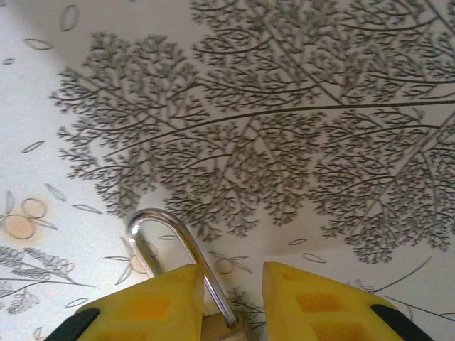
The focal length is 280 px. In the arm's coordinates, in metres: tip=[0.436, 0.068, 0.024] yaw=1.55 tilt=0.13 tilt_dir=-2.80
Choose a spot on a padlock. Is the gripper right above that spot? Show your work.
Padlock: at (186, 242)
Spot straight below the gripper: (233, 258)
Error right in the picture: about -0.017 m
Error up in the picture: about 0.007 m
Picture right, in the arm's axes = (cos(yaw), sin(yaw)) = (cos(1.55), sin(1.55)) = (0.021, 1.000)
Picture up, in the arm's axes = (-sin(yaw), cos(yaw)) = (-1.000, 0.021)
Move = error right * picture right + error up * picture up = -0.017 * (0.021, 1.000) + 0.007 * (-1.000, 0.021) = (-0.007, -0.017) m
New position = tip + move = (0.436, 0.068) + (-0.007, -0.017) = (0.429, 0.051) m
Length of the move = sqrt((-0.007)^2 + (-0.017)^2) = 0.018 m
Lined up (within 0.02 m)? 0.018 < 0.02, so yes
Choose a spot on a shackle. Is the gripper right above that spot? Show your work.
Shackle: at (153, 212)
Spot straight below the gripper: (233, 258)
Error right in the picture: about -0.028 m
Error up in the picture: about 0.018 m
Picture right, in the arm's axes = (cos(yaw), sin(yaw)) = (cos(1.55), sin(1.55)) = (0.021, 1.000)
Picture up, in the arm's axes = (-sin(yaw), cos(yaw)) = (-1.000, 0.021)
Move = error right * picture right + error up * picture up = -0.028 * (0.021, 1.000) + 0.018 * (-1.000, 0.021) = (-0.019, -0.028) m
New position = tip + move = (0.436, 0.068) + (-0.019, -0.028) = (0.417, 0.040) m
Length of the move = sqrt((-0.019)^2 + (-0.028)^2) = 0.034 m
Lined up (within 0.02 m)? 0.034 >= 0.02, so no
